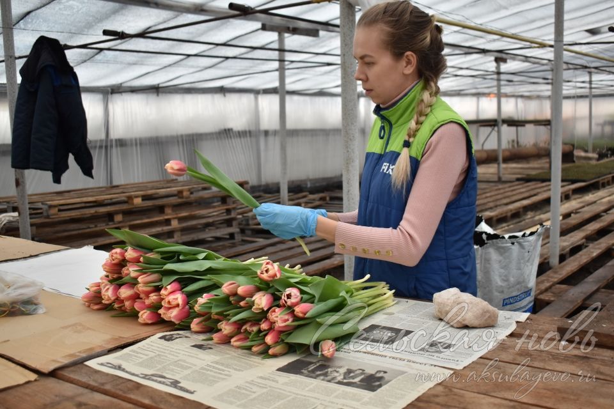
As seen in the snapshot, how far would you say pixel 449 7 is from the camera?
26.8 feet

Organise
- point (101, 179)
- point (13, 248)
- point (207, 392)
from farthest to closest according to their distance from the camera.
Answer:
point (101, 179) > point (13, 248) > point (207, 392)

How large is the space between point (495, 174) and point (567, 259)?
397 inches

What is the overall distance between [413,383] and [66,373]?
32.7 inches

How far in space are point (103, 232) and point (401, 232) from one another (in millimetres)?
5775

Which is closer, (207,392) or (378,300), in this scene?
(207,392)

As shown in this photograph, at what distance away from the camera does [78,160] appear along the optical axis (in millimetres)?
5605

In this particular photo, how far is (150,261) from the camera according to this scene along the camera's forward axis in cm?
176

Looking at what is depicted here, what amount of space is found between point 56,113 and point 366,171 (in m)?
4.19

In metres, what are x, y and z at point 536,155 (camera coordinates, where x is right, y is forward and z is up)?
(8.48, 21.23, 1.80)

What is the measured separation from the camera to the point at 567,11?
30.6 ft

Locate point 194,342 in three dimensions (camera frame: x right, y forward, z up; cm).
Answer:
(-31, 157, -38)

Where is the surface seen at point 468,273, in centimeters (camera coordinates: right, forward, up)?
(55, 195, -24)

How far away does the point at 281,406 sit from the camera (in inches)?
46.1

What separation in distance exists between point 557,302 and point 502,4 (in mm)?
5713

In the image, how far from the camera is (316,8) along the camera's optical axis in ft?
26.3

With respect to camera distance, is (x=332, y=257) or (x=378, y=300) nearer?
(x=378, y=300)

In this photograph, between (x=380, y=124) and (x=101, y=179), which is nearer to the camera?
(x=380, y=124)

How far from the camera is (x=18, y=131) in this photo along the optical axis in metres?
5.30

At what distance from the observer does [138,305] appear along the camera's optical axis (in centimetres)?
175

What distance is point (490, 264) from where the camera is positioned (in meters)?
3.73

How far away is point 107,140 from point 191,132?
6.72 ft

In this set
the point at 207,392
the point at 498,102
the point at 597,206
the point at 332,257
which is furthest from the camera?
the point at 498,102
